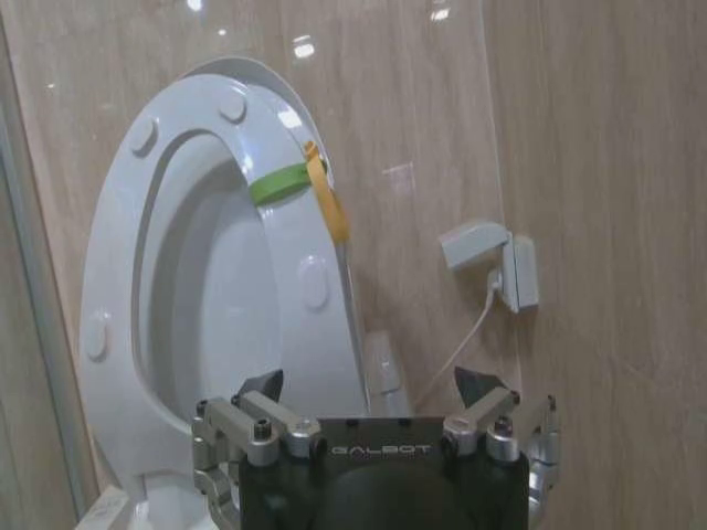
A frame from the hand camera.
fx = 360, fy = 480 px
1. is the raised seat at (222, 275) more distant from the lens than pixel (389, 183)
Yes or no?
no
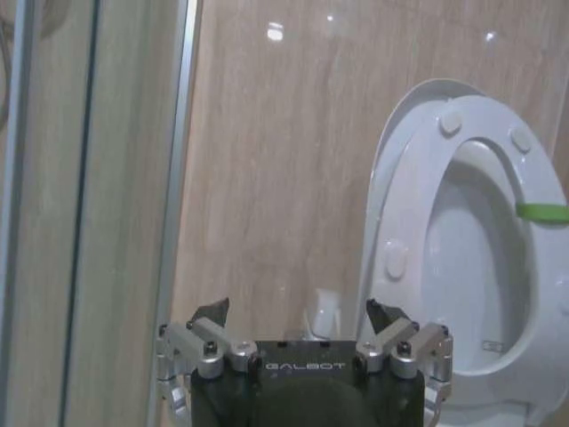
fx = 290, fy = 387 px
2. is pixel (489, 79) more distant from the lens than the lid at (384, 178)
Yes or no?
yes
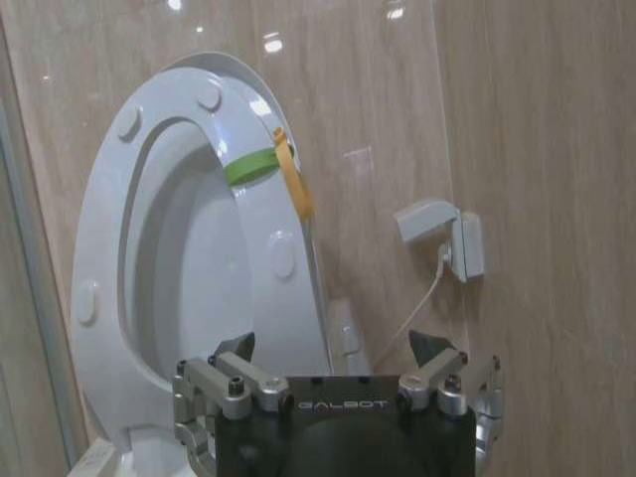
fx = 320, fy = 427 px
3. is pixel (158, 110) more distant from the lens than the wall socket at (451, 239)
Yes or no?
no
